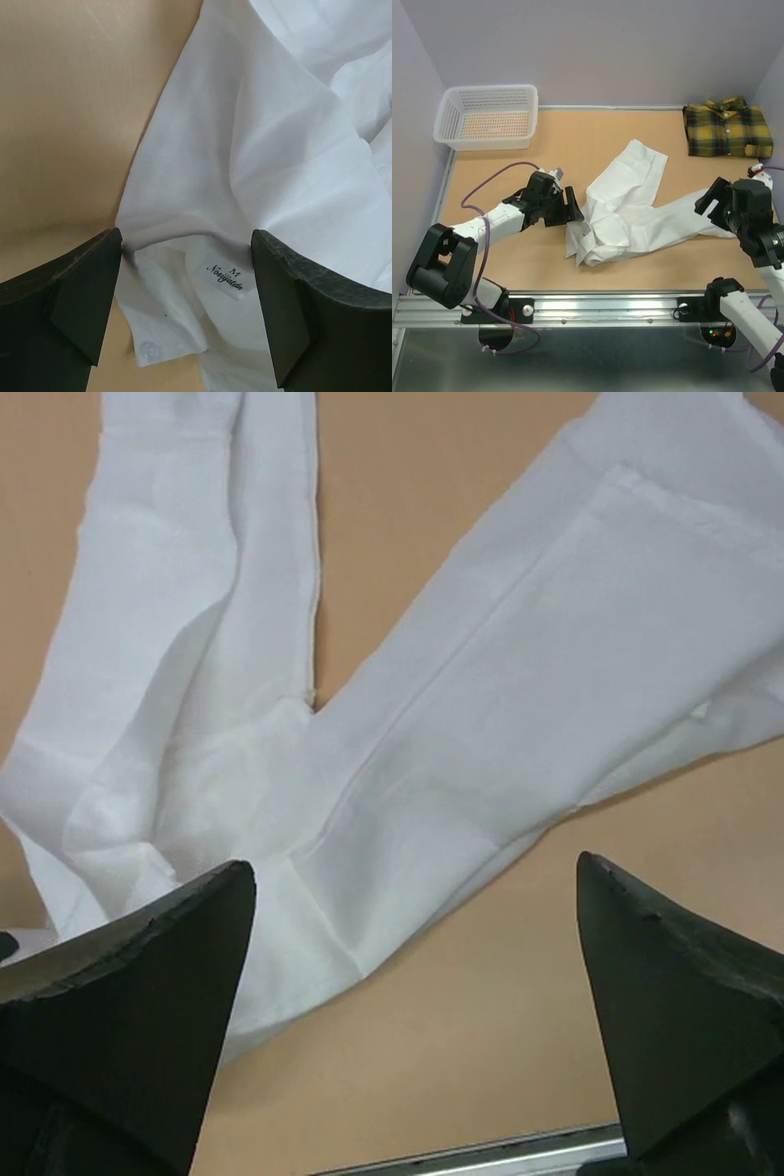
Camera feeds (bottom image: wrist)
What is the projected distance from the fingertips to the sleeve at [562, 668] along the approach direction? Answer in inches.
7.0

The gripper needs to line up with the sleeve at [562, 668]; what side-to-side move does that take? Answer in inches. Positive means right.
+2.8

